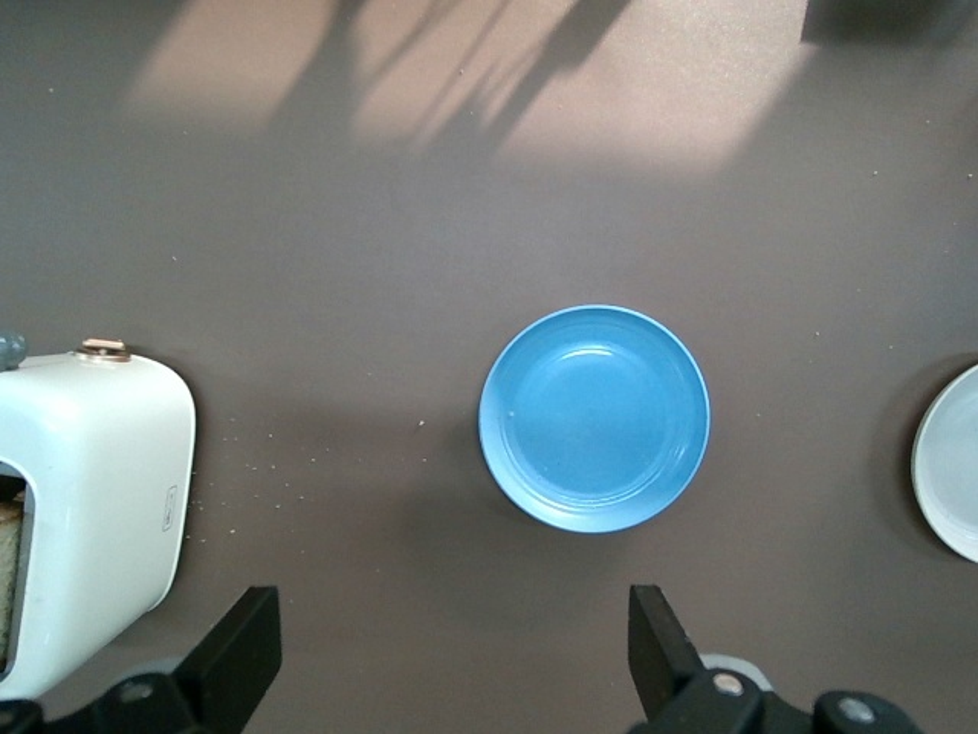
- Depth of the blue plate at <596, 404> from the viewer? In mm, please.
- approximately 524 millimeters
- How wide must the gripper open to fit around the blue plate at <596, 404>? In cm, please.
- approximately 19.6 centimeters
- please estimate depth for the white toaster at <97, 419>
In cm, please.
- approximately 38.5 centimeters
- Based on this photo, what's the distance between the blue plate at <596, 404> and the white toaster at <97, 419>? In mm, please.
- approximately 377 millimeters
